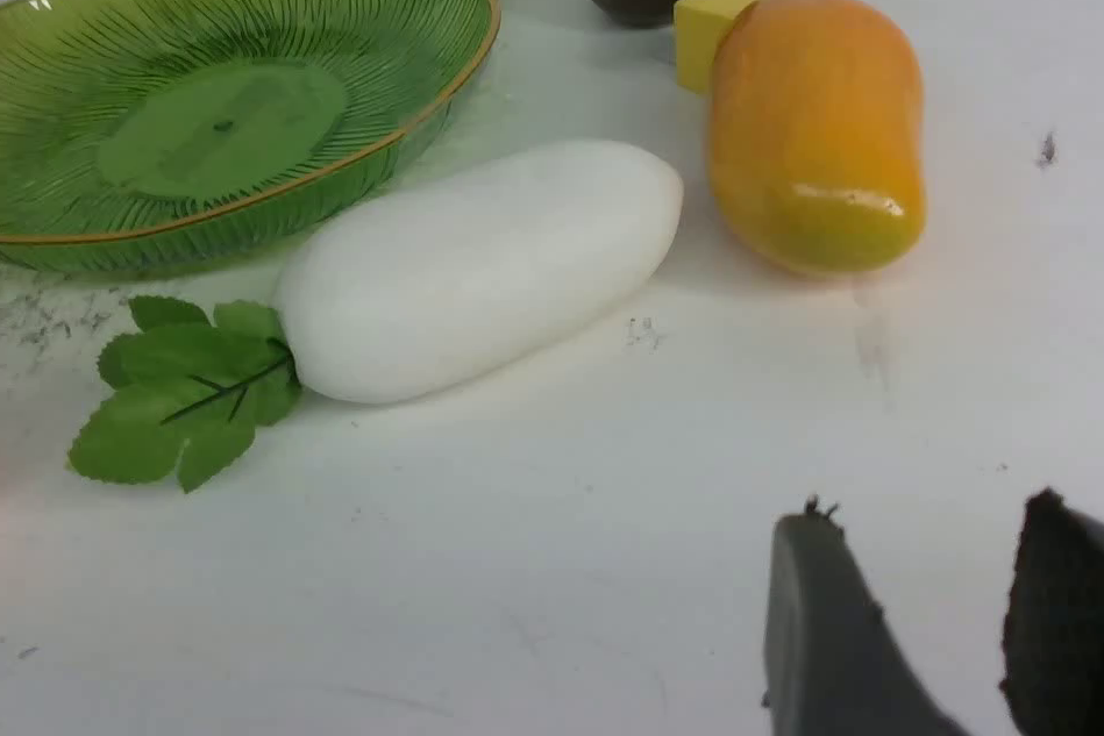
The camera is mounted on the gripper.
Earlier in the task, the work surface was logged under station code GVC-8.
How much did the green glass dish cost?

Can't tell from the photo

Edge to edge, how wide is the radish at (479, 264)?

56 millimetres

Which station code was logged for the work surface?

The work surface was logged under station code GVC-8.

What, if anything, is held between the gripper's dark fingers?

Nothing

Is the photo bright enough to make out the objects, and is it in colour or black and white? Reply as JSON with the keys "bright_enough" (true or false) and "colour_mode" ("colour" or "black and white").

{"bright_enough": true, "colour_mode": "colour"}

